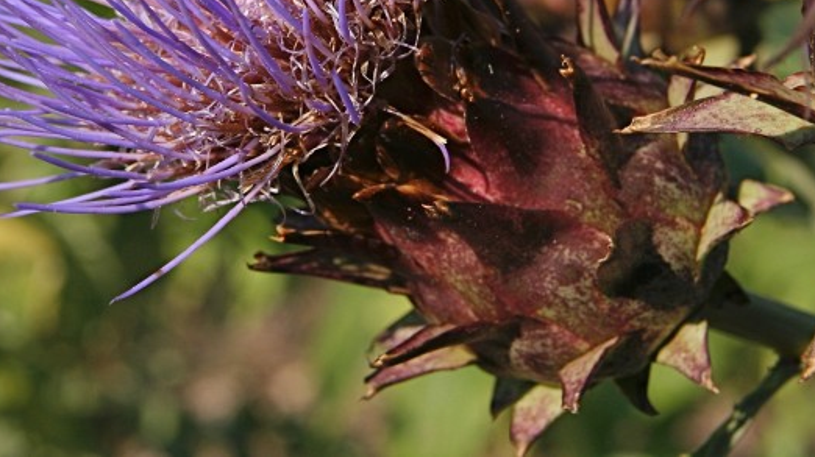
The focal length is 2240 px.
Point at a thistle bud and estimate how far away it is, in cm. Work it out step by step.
Position in the image: (523, 205)
Edges: (411, 60), (701, 382)
Size in pixels = √((701 − 411)² + (382 − 60)²) = 433 px
Real size ≈ 4.7 cm
Distance = focal length × real size / size in pixels = 2240 × 4.7 / 433 = 24.3 cm
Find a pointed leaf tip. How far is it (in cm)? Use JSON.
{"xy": [581, 373], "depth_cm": 23.8}
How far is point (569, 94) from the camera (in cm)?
24.4
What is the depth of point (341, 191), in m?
0.247
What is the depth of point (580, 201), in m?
0.241
